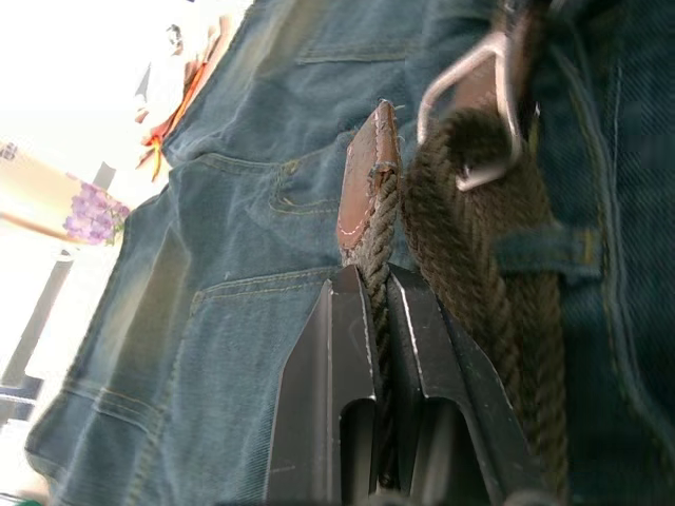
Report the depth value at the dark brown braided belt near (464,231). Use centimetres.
9.8 cm from the camera.
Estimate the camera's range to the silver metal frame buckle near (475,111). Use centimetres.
I'd estimate 11.1 cm.
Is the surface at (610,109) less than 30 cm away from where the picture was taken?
yes
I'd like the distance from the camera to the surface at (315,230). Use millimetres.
Estimated at 202 mm.
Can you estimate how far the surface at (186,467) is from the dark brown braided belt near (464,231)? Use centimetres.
The distance is about 19.1 cm.
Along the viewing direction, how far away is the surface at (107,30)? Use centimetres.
That's 79.5 cm.
